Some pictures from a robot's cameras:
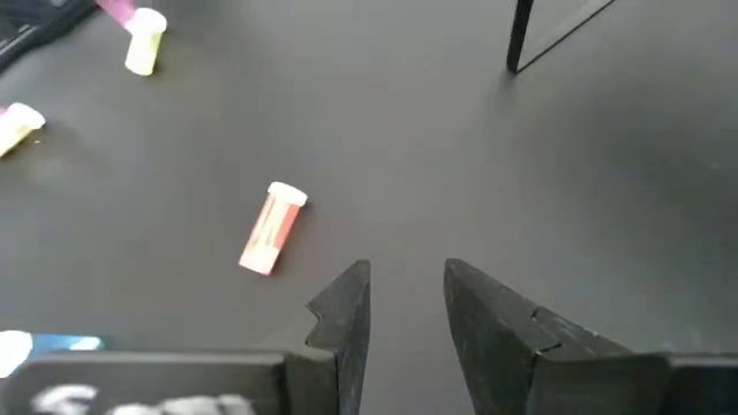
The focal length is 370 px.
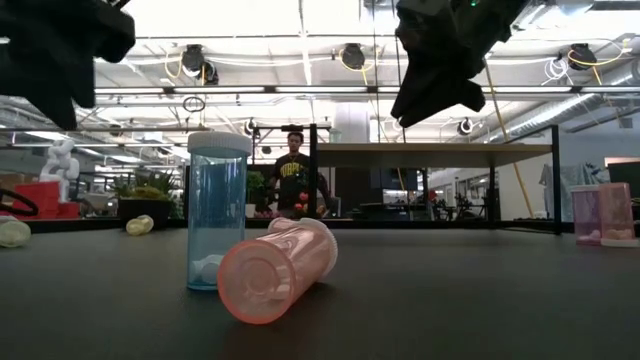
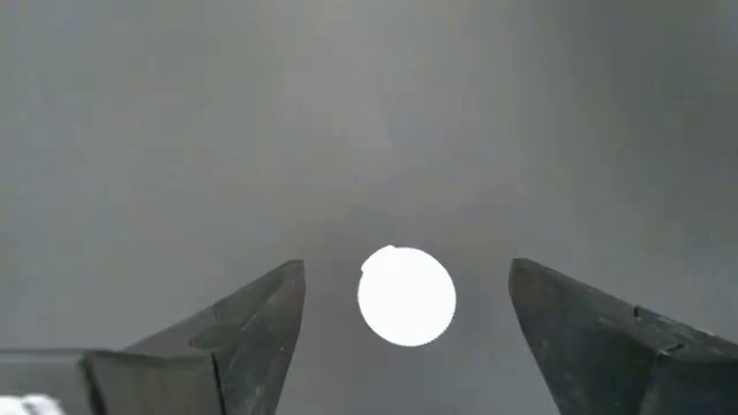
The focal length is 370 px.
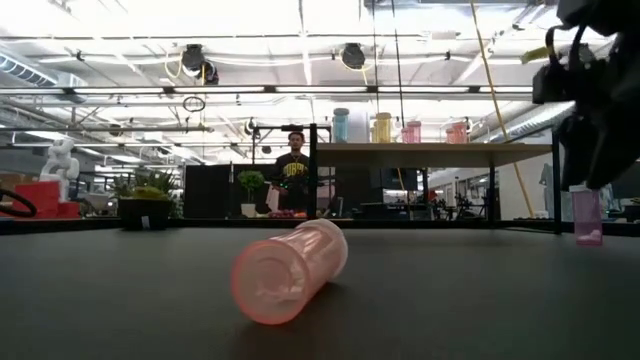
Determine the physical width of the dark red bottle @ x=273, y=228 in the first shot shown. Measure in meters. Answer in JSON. {"answer_m": 0.024}
